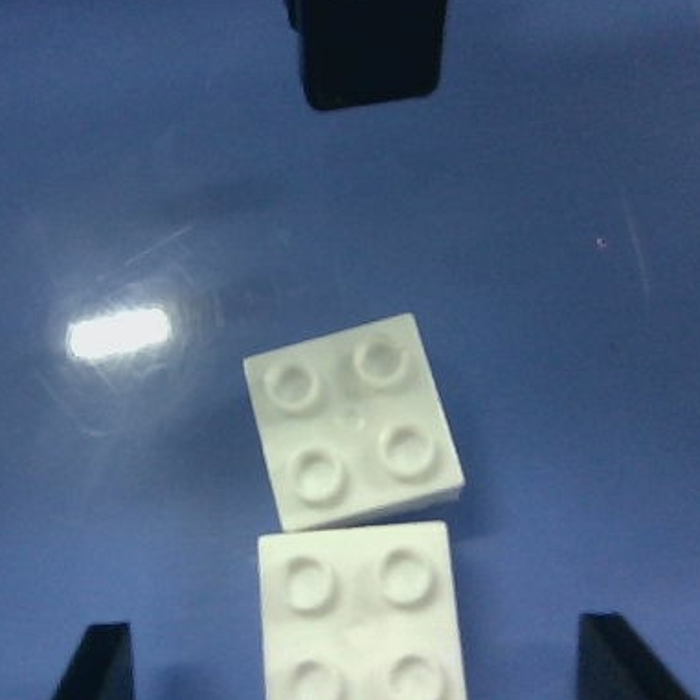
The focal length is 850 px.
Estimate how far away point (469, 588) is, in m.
0.16
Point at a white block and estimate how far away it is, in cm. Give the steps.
Location: (364, 662)
Opposite edges: (263, 637), (456, 625)
Span in pixels = √((456 − 263)² + (637 − 625)²) = 193 px
Actual span ≈ 3.1 cm
Distance from the camera = focal length × actual span / span in pixels = 850 × 3.1 / 193 = 13.7 cm
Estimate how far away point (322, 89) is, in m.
0.14
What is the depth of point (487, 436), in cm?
16.3
